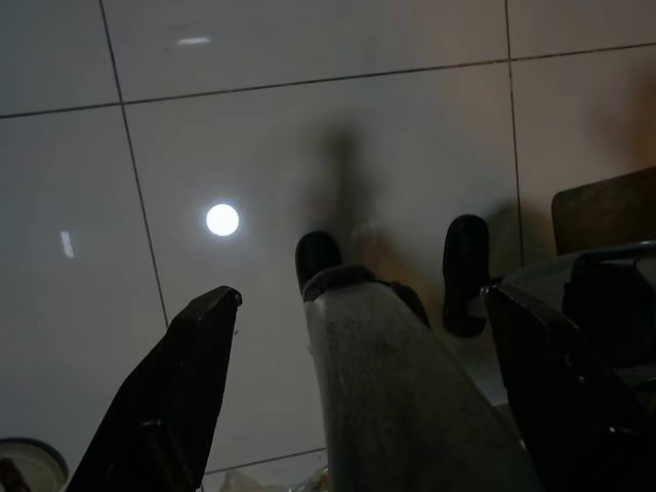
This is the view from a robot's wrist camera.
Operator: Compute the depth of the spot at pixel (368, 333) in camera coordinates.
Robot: ~198 millimetres
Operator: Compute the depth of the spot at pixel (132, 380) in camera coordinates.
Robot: ~73 millimetres
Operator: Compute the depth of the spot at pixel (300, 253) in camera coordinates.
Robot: ~663 millimetres
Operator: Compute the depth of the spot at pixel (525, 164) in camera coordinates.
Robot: ~704 millimetres
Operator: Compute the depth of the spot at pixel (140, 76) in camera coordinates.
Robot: ~619 millimetres
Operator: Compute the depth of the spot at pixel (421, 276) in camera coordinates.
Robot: ~701 millimetres
